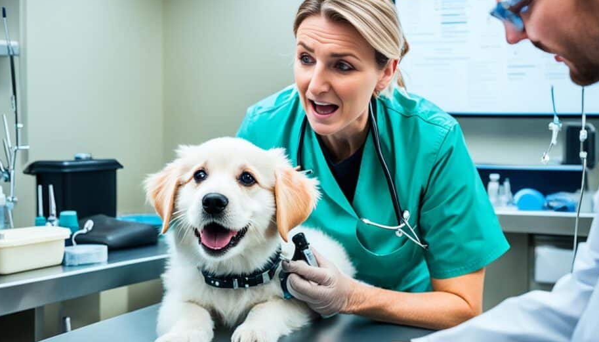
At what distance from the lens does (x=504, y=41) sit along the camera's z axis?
2.94 metres

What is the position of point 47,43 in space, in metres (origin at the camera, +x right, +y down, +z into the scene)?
(-1.06, -0.53, 2.75)

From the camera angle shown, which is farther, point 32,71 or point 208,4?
point 208,4

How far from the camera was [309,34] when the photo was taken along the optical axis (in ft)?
4.88

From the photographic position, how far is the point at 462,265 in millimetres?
1499

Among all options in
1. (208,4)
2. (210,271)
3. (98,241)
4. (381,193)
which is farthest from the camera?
(208,4)

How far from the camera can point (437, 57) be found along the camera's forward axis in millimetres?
3038

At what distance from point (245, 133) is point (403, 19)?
5.14 ft

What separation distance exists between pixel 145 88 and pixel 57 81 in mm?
670

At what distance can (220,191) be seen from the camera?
1195mm

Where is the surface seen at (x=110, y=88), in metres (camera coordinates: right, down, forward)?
(-0.91, -0.40, 3.16)

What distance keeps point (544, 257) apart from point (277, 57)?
5.15ft

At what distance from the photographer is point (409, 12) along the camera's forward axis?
3.06m

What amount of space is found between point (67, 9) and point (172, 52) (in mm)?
775

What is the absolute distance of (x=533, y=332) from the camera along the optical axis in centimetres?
96

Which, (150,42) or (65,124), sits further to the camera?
(150,42)

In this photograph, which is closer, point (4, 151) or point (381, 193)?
point (381, 193)

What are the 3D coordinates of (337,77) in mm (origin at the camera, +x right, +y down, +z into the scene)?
(86, -210, 1483)

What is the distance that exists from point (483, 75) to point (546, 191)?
59 cm

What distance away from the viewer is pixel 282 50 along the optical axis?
3.29 m

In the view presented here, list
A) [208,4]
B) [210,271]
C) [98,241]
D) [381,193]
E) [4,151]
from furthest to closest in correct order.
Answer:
[208,4], [4,151], [98,241], [381,193], [210,271]

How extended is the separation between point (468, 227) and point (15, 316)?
1429 millimetres

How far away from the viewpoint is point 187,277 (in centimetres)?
130
